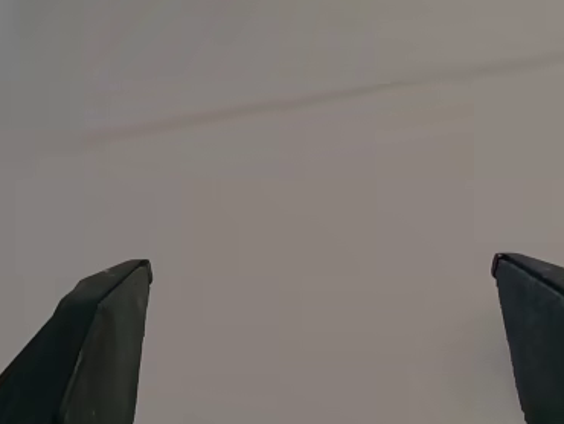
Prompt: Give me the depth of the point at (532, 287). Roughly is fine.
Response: around 105 mm

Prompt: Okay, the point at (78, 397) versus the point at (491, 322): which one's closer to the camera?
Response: the point at (78, 397)

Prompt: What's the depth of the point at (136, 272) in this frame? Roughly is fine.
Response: around 116 mm

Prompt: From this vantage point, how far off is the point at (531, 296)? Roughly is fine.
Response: around 105 mm

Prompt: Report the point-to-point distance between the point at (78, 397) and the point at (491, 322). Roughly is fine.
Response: around 209 mm

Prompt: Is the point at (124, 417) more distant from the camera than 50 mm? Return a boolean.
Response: true

